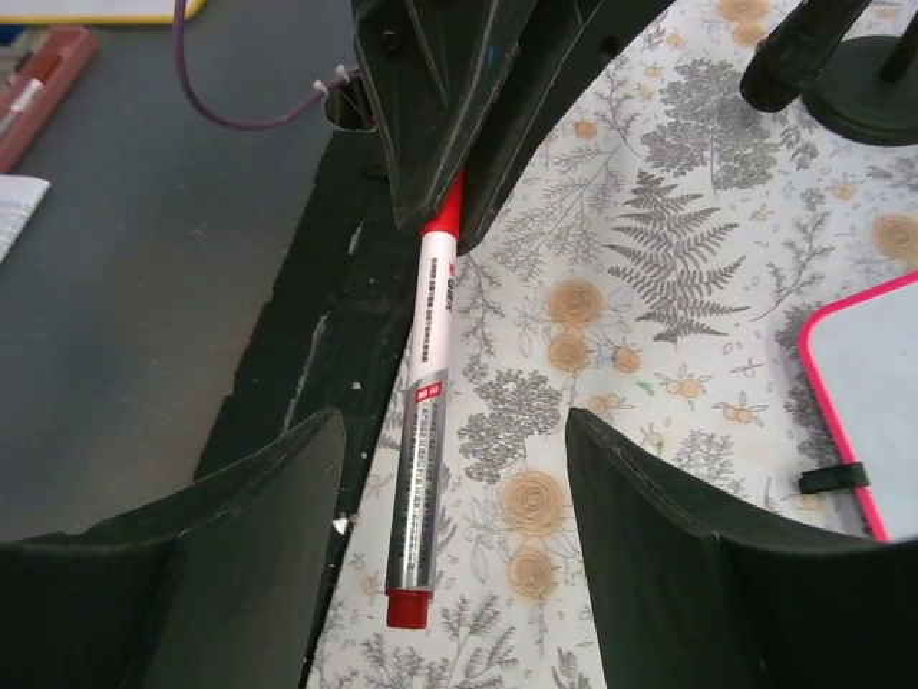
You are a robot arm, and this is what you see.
If a tool must reach the marker near 412,541 from the side not facing the pen near 33,86, is that right or left, from the camera's view? -> right
To stretch a string straight from the camera to one object, which needs the shorter string, the marker near 412,541 or the pen near 33,86? -> the marker
After swapping the pen near 33,86 with the marker near 412,541, is the marker near 412,541 on the right or left side of the pen near 33,86, as seen by the camera? -> left
If the arm drove the camera straight at either of the marker near 412,541 or the pen near 33,86 at the same speed, which would leave less time to stop before impact? -> the marker
To keep a napkin apart from the whiteboard near 858,345, which side of the photo, right or left, should it be placed on? -> left
